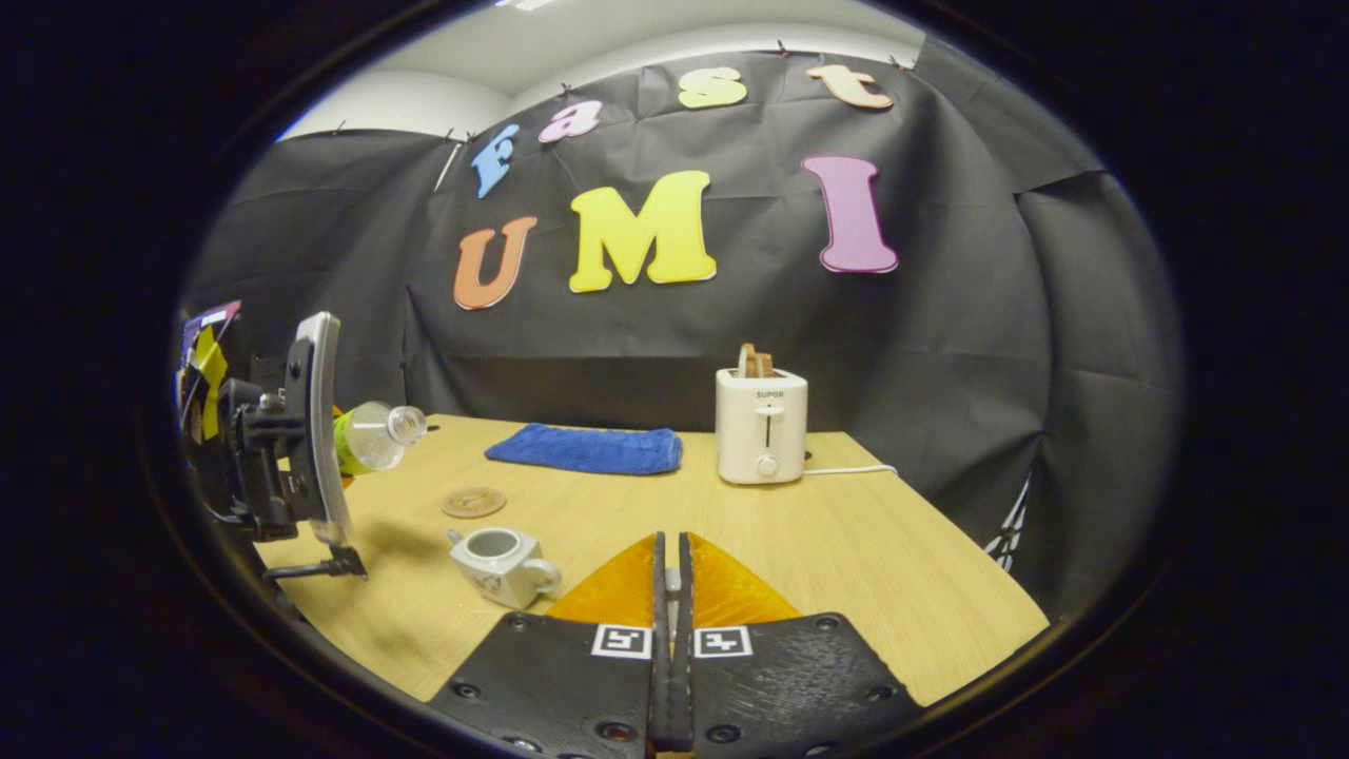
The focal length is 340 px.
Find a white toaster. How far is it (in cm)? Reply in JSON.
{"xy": [761, 425], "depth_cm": 43.5}
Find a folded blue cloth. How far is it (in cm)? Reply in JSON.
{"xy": [585, 448], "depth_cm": 57.6}
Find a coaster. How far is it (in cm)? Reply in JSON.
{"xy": [473, 502], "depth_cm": 36.0}
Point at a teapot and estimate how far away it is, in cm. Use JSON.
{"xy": [504, 564], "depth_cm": 17.7}
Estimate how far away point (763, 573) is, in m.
0.25
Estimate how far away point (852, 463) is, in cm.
50.0
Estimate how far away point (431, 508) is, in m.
0.33
